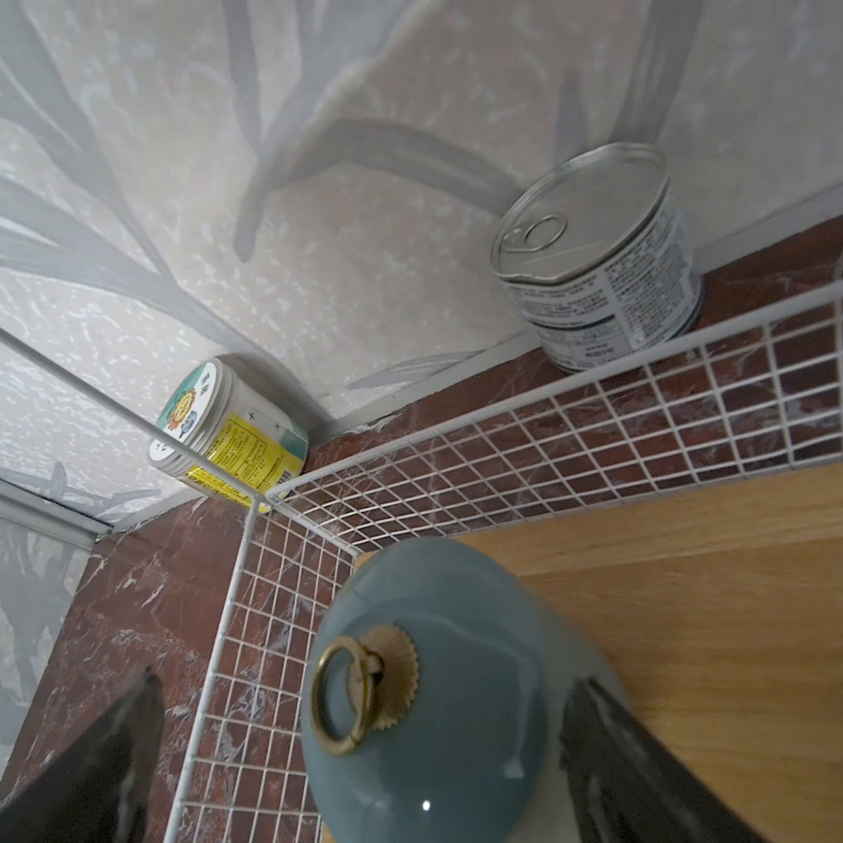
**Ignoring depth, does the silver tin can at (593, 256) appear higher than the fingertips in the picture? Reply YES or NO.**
YES.

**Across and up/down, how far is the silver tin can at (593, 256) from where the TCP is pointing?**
Translate 3.6 inches to the right and 2.4 inches up.

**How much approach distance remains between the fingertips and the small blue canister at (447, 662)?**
Close to 0.5 inches.

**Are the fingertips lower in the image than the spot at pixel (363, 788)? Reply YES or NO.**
NO.

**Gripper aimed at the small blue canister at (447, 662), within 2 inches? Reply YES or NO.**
YES

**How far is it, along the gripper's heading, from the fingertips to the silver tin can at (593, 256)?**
Roughly 5.3 inches ahead of the tips.

